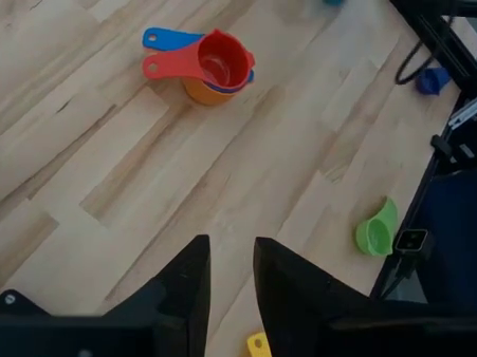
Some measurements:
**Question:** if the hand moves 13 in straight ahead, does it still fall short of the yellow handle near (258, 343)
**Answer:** no

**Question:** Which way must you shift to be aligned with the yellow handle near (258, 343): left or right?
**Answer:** right

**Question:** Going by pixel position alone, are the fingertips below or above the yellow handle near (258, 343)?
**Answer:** above

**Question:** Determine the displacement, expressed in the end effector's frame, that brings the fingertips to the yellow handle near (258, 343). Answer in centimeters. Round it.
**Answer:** right 6 cm, down 28 cm and forward 26 cm

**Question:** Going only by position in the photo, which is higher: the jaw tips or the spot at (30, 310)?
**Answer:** the jaw tips

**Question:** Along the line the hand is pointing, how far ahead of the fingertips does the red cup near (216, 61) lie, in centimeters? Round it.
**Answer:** 42 cm

